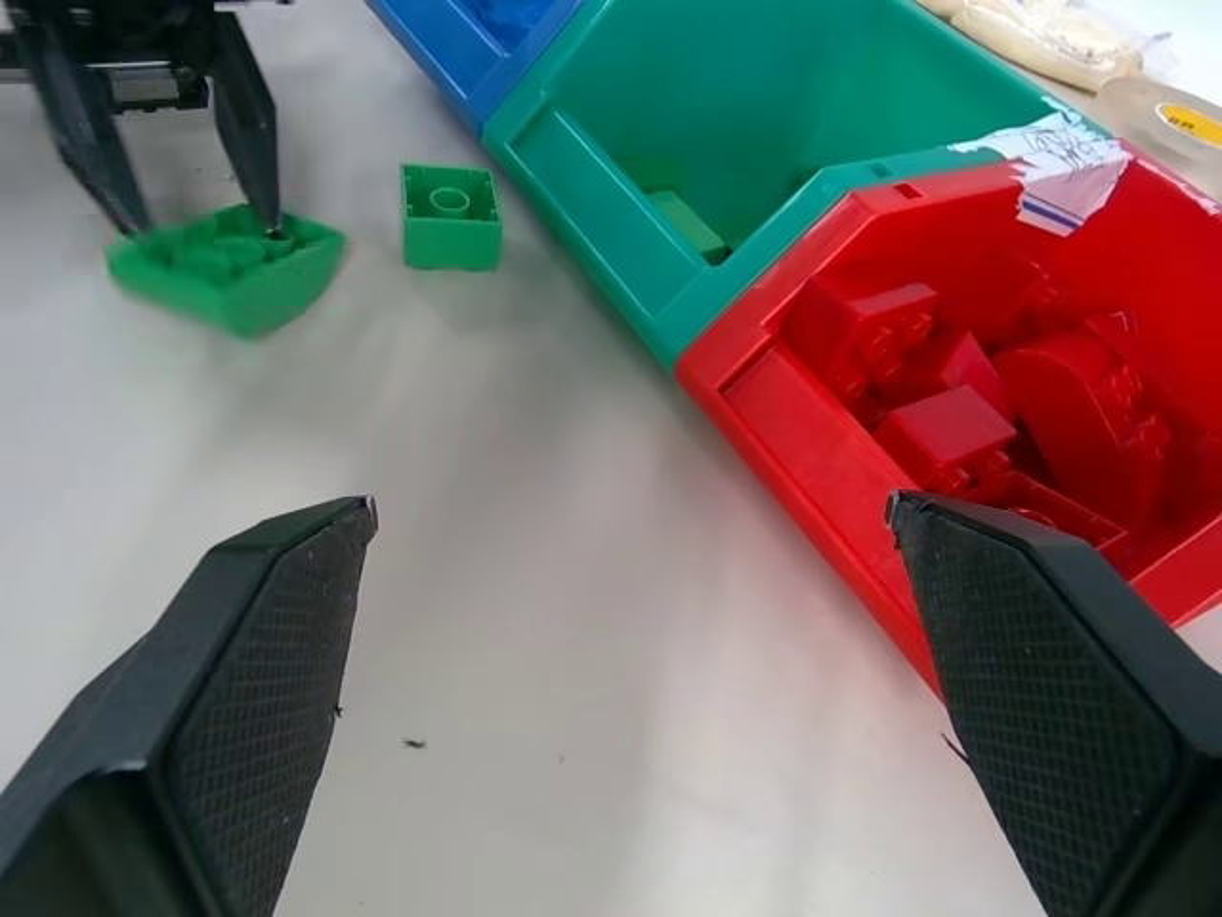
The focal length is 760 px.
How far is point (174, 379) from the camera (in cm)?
19.9
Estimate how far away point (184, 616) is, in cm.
6.5
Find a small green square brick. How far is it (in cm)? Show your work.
Pixel: (451, 211)
Edges: (451, 167), (451, 268)
Span in the image = 268 - 167 = 101 px
True span: about 3.3 cm
Distance from the camera = focal length * true span / span in the image = 760 * 3.3 / 101 = 24.8 cm
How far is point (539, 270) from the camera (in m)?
0.26
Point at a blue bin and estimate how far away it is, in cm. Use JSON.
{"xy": [472, 46], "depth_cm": 26.0}
